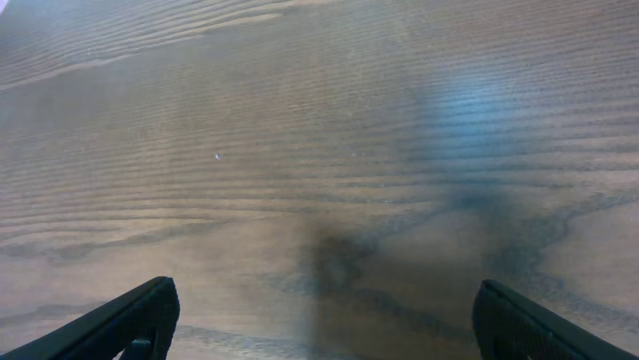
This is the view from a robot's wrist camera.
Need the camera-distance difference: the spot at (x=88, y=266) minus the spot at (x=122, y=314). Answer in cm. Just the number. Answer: 16
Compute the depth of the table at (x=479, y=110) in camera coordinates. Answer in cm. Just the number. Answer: 19
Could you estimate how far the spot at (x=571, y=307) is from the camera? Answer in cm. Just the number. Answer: 14
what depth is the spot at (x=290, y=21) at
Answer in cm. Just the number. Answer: 27
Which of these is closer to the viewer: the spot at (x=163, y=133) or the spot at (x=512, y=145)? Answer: spot at (x=512, y=145)
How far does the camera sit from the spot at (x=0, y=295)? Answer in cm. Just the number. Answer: 24
